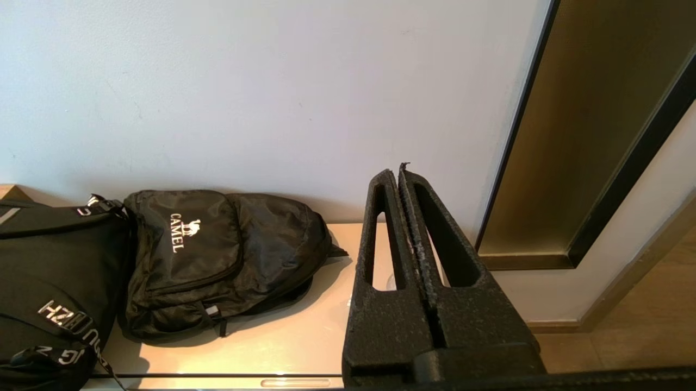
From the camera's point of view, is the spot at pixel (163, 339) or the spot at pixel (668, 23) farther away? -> The spot at pixel (163, 339) is the more distant one.
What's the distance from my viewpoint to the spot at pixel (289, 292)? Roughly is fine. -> About 71 cm.
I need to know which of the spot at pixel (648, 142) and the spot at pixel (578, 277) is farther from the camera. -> It would be the spot at pixel (578, 277).
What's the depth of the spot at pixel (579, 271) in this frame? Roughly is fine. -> About 120 cm from the camera.
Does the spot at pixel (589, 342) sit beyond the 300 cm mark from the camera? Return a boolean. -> false
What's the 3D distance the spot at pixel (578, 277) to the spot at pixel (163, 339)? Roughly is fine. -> About 130 cm.
